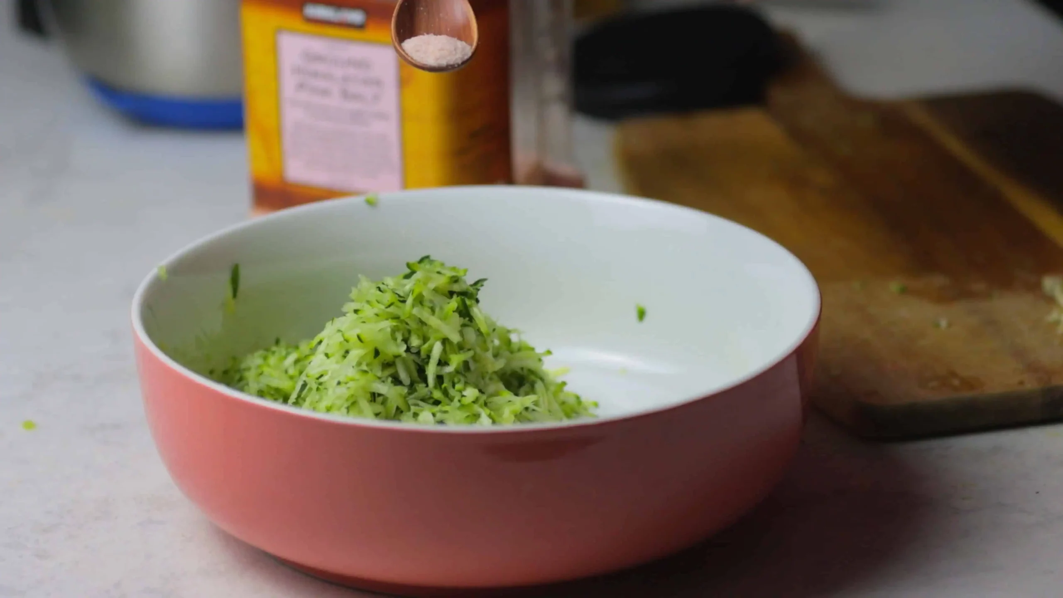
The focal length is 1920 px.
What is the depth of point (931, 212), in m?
0.933
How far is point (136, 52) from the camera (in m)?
1.052
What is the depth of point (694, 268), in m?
0.756
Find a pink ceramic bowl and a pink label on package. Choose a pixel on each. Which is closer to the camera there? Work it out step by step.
Pink ceramic bowl: pixel (489, 480), depth ≈ 57.8 cm
Pink label on package: pixel (340, 114), depth ≈ 88.6 cm
Depths: 57.8 < 88.6
Answer: pink ceramic bowl
